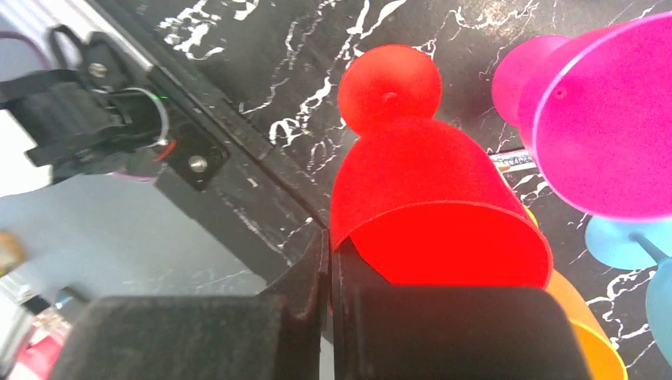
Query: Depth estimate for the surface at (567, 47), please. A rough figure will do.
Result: Somewhere near 151mm.
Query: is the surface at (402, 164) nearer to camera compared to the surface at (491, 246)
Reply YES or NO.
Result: YES.
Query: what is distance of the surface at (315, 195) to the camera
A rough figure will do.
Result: 379mm.
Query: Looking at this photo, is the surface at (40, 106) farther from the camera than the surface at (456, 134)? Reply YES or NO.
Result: YES.
